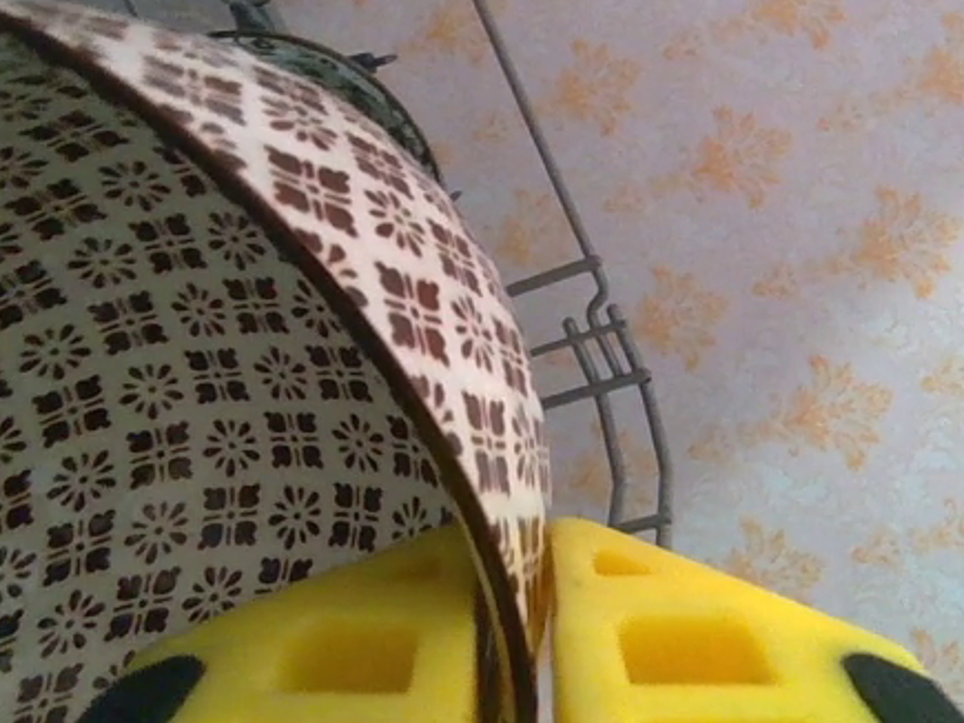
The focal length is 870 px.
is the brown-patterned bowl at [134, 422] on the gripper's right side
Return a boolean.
False

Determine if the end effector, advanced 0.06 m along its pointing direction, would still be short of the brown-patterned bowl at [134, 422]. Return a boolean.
False

